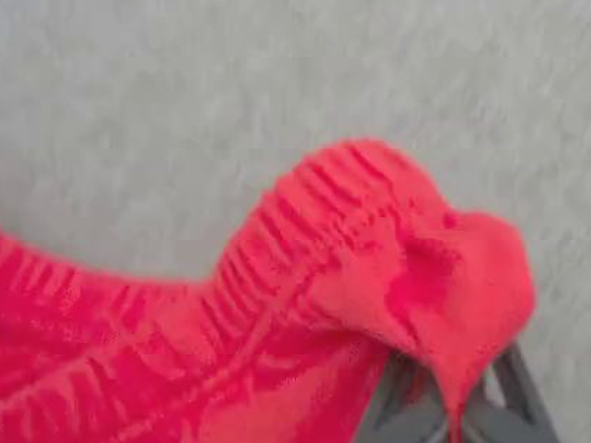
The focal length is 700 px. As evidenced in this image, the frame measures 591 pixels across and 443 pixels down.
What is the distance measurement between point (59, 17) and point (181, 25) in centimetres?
3.2

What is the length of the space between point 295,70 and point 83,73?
51 millimetres

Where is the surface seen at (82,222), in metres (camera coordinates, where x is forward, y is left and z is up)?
(0.167, 0.047, 0.000)

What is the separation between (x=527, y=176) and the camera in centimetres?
15.2

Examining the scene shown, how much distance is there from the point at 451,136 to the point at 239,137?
0.159 ft

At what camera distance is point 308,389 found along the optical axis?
0.12 metres

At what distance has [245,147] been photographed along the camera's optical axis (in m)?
0.17

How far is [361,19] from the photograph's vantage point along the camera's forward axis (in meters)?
0.17

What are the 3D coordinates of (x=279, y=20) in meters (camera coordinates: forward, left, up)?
(0.177, 0.003, 0.049)

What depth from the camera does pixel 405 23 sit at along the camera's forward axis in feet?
0.56

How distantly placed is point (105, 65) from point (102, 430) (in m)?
0.09

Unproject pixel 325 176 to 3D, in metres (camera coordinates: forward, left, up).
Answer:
(0.121, -0.005, 0.008)

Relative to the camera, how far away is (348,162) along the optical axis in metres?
0.12

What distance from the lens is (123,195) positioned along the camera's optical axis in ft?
0.55

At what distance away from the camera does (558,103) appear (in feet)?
0.51

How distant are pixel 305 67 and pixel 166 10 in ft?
0.13

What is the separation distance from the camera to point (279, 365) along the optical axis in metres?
0.13

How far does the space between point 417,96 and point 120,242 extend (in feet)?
0.24
